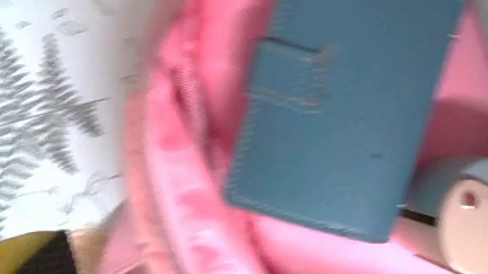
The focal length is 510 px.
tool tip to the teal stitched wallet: 11.1 cm
